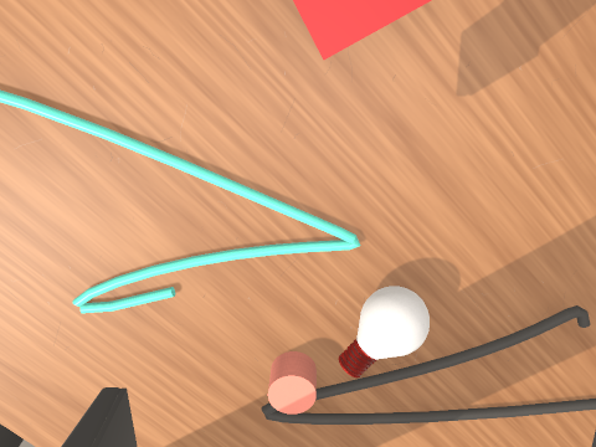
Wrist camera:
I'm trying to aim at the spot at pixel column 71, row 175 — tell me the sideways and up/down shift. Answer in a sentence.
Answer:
The in-plane displacement between the gripper axis and the spot at pixel column 71, row 175 amounts to 116 mm left and 19 mm up.
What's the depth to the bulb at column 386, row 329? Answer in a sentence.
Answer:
The distance from the camera to the bulb at column 386, row 329 is 226 mm.
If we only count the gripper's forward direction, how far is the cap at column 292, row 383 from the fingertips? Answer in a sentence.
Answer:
The forward offset of the cap at column 292, row 383 from the gripper's fingertips along the approach axis is 110 mm.
